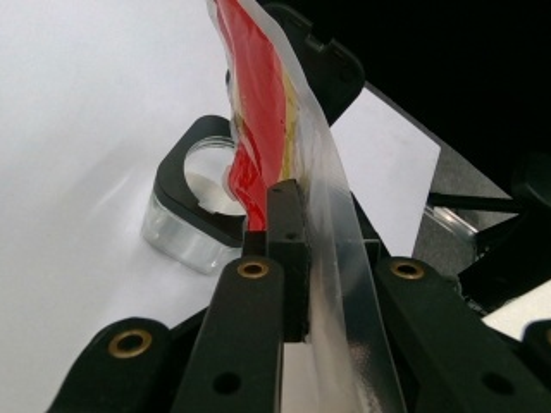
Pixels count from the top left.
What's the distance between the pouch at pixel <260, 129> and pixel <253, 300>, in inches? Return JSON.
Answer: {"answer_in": 3.5}
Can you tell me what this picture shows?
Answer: A black robotic gripper holds a clear plastic packet with red and yellow on it over a white surface, near a clear container with a black rim and an open top.
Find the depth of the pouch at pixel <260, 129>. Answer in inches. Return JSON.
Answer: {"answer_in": 5.7}
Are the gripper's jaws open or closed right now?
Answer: Closed on a plastic packet
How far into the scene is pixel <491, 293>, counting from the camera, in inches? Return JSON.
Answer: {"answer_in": 19.0}
